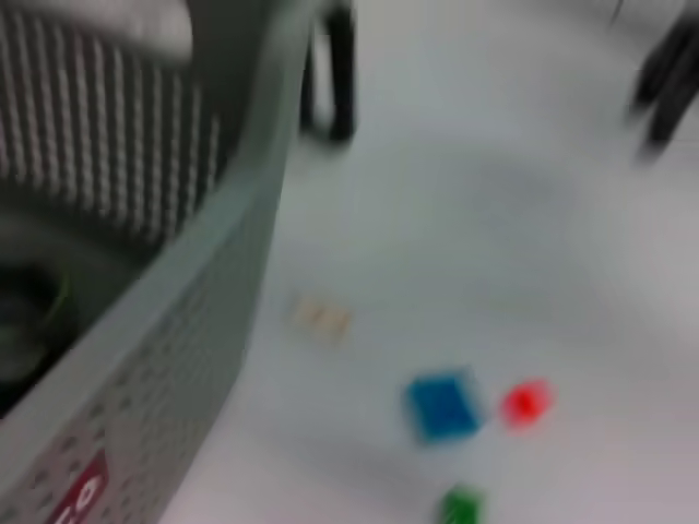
Input: Which would the camera see as farther away: the green block or point (35, 245)?
Output: point (35, 245)
Input: How far away from the viewer does the cream block sit, in centimeters? Digits only.
Output: 38.5
Input: What's the depth of the blue block in this frame, in centimeters? Digits only.
Output: 35.3
Input: Where in the image do you see a small red block, and how far from the camera (in centimeters)?
Output: (524, 403), 37.1 cm
